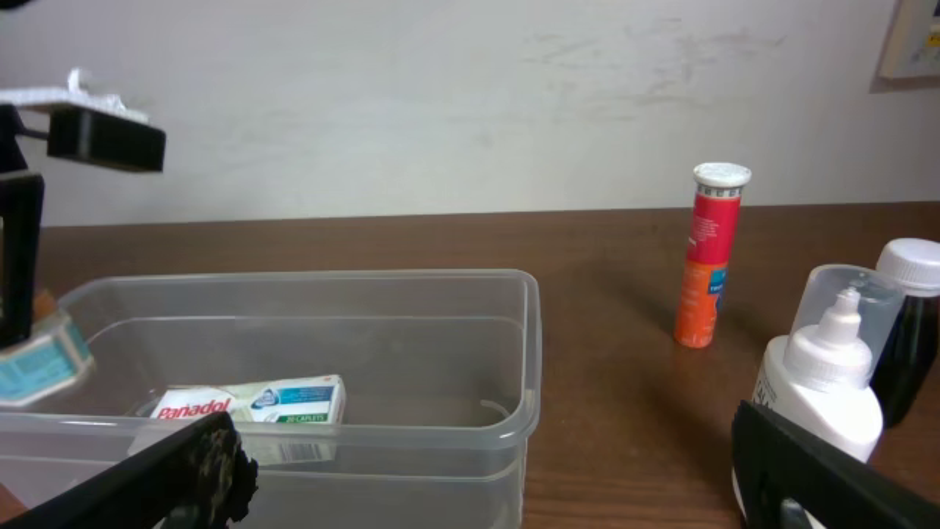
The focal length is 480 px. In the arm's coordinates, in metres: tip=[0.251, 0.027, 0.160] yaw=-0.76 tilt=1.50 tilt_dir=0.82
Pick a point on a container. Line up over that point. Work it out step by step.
Container: at (426, 337)
Going straight down, the gripper lands: below the picture
Offset right in the picture ~ -0.038 m
Offset up in the picture ~ 0.191 m
Picture right, in the arm's axes = (cos(yaw), sin(yaw)) = (cos(-0.76), sin(-0.76)) = (0.725, -0.689)
Picture up, in the arm's axes = (-sin(yaw), cos(yaw)) = (0.689, 0.725)
Move = offset right * picture right + offset up * picture up = -0.038 * (0.725, -0.689) + 0.191 * (0.689, 0.725) = (0.104, 0.165) m
Goal = tip + move = (0.251, 0.027) + (0.104, 0.165) = (0.355, 0.192) m
Distance to move = sqrt(0.104**2 + 0.165**2) = 0.195 m
Lined up to begin with (within 0.02 m)? 0.195 >= 0.02, so no
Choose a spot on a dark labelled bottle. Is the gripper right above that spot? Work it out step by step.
Dark labelled bottle: at (908, 263)
Going straight down, the gripper lands: below the picture
Offset right in the picture ~ 0.224 m
Offset up in the picture ~ 0.151 m
Picture right, in the arm's axes = (cos(yaw), sin(yaw)) = (cos(-0.76), sin(-0.76)) = (0.725, -0.689)
Picture up, in the arm's axes = (-sin(yaw), cos(yaw)) = (0.689, 0.725)
Move = offset right * picture right + offset up * picture up = 0.224 * (0.725, -0.689) + 0.151 * (0.689, 0.725) = (0.266, -0.045) m
Goal = tip + move = (0.251, 0.027) + (0.266, -0.045) = (0.517, -0.018) m
Distance to move = sqrt(0.266**2 + (-0.045)**2) = 0.270 m
Lined up (within 0.02 m)? 0.270 >= 0.02, so no
